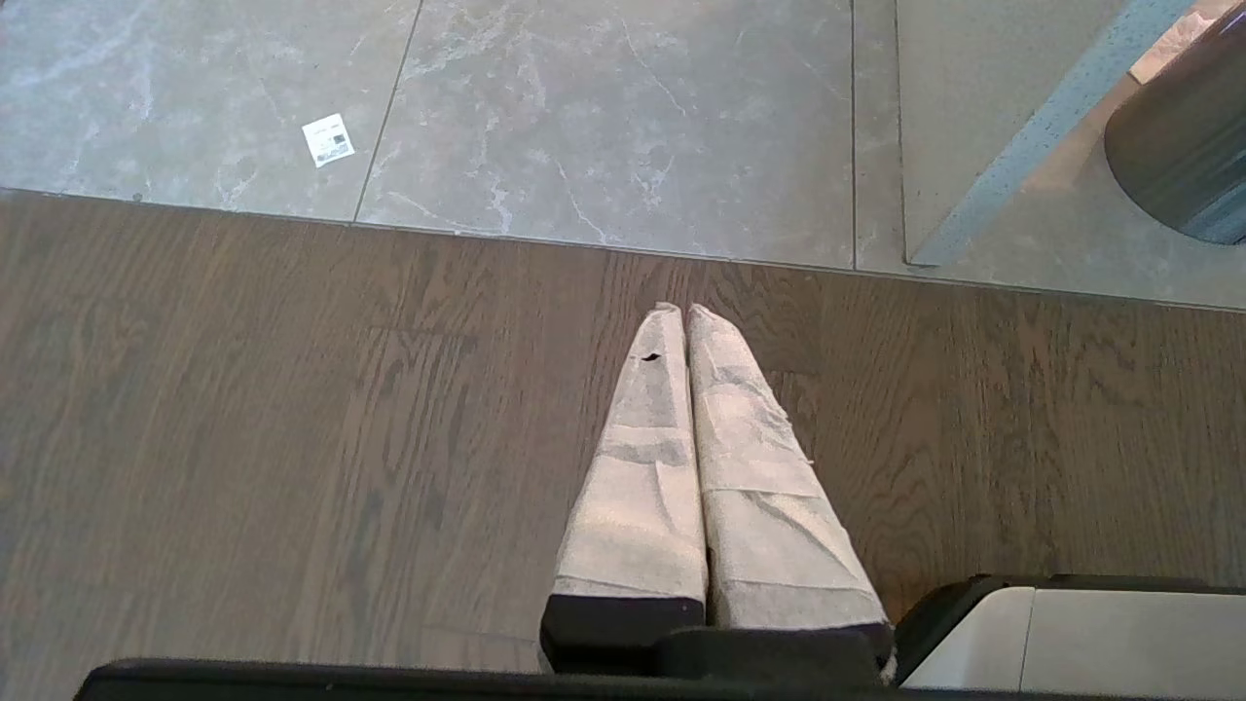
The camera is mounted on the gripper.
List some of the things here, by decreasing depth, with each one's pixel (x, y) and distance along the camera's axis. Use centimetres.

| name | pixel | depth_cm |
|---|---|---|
| gray panel | [710, 128] | 84.4 |
| white paper label | [327, 139] | 84.3 |
| gray metal cylinder | [1176, 147] | 72.6 |
| gray panel | [985, 650] | 40.1 |
| gray panel | [1125, 644] | 39.8 |

